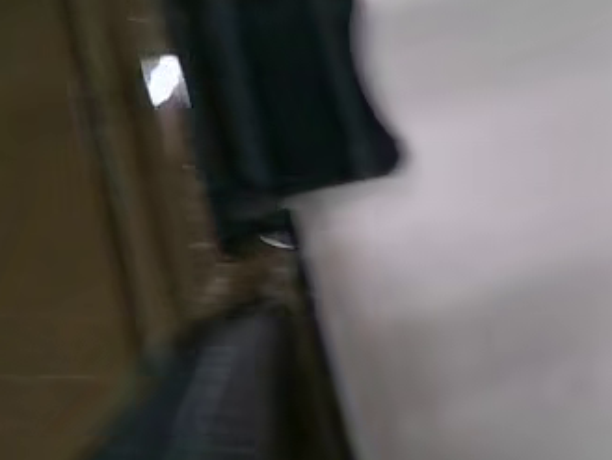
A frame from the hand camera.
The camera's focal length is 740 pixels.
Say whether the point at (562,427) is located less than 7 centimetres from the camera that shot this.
Nope.
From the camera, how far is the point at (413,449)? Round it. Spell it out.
Ten centimetres.
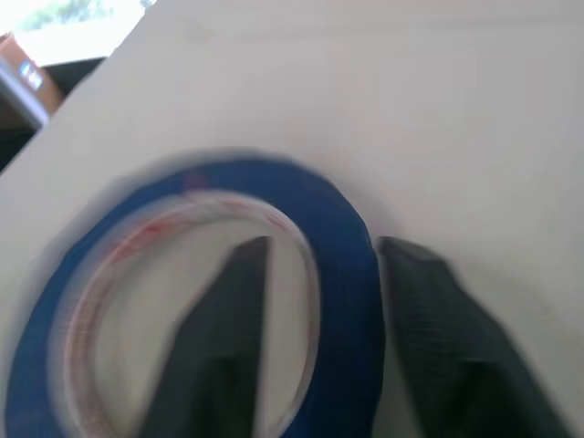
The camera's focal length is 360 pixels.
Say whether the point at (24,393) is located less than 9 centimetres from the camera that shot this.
Nope.
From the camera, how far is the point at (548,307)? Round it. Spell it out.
Nine centimetres.
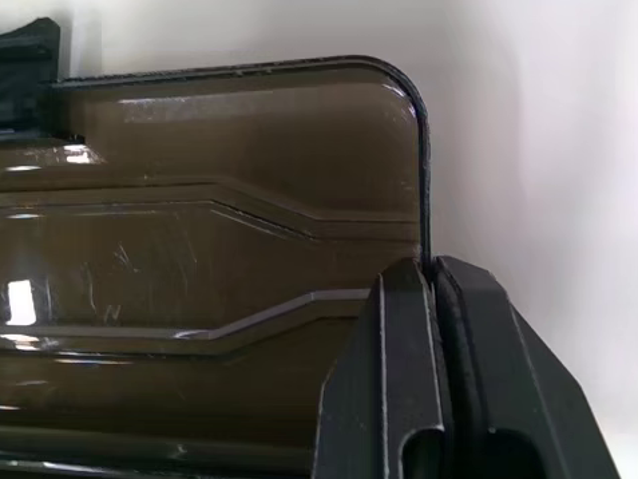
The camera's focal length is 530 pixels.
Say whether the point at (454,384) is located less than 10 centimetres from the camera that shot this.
Yep.
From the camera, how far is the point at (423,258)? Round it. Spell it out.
Nine centimetres.
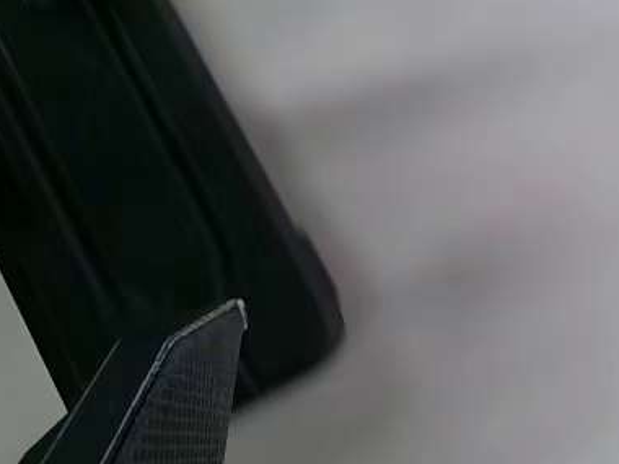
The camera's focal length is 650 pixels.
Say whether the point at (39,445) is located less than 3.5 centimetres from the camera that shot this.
Nope.
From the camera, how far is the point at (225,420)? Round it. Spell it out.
Nine centimetres.
